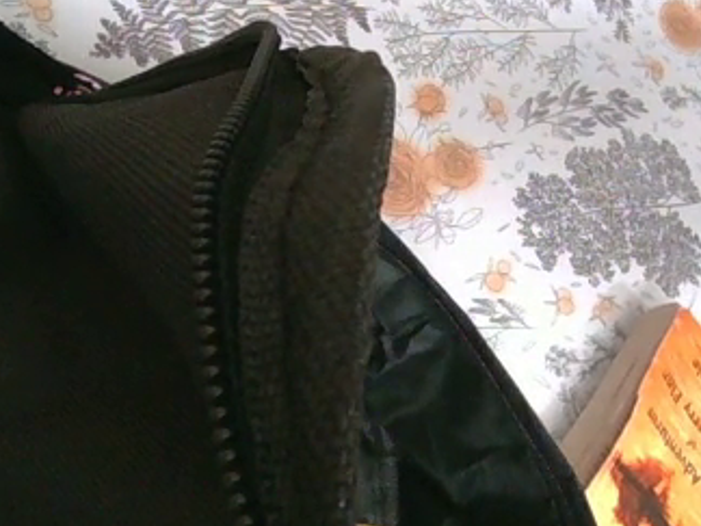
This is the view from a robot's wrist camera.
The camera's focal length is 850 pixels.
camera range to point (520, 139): 49.5 centimetres.
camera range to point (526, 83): 51.1 centimetres.
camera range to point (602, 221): 50.7 centimetres.
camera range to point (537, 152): 49.9 centimetres.
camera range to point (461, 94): 48.5 centimetres.
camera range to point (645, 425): 43.7 centimetres.
